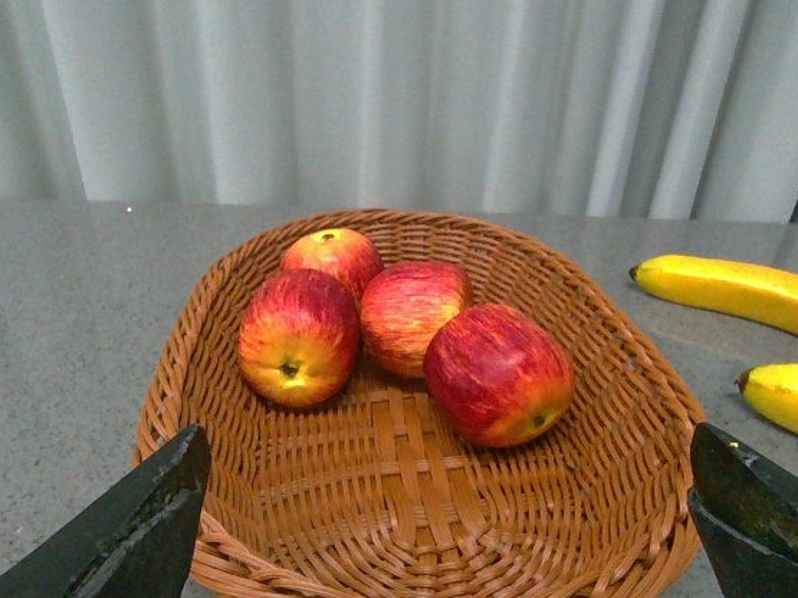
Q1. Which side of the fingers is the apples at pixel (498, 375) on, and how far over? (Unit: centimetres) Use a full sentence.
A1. Centering the tool tip on the apples at pixel (498, 375) calls for a sideways translation of 4.1 centimetres right.

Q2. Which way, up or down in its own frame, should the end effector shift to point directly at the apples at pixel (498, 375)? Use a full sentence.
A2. In the gripper's frame, pointing straight at the apples at pixel (498, 375) requires the gripper to move down.

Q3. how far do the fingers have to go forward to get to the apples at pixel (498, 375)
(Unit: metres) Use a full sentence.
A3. Projected onto the approach axis, the distance from the fingertips to the apples at pixel (498, 375) comes to 0.136 metres.

